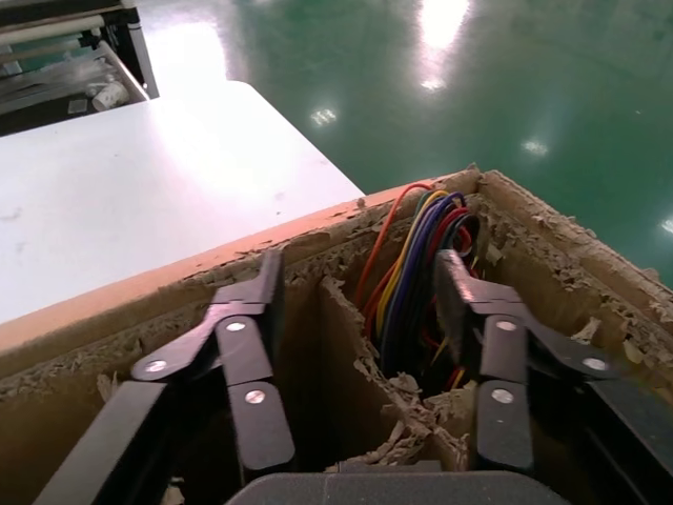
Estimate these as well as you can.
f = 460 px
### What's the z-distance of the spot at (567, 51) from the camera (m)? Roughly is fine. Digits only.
2.5

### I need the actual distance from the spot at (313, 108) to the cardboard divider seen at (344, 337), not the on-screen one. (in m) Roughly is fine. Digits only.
2.0

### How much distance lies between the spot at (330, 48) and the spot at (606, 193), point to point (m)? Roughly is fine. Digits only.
1.6

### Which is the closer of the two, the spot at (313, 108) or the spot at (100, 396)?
spot at (100, 396)

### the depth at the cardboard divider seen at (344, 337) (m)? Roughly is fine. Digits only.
0.2

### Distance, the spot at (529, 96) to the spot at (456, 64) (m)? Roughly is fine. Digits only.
0.4

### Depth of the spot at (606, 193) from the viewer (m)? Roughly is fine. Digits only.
1.7

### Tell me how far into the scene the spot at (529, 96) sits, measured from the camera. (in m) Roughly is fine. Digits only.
2.2

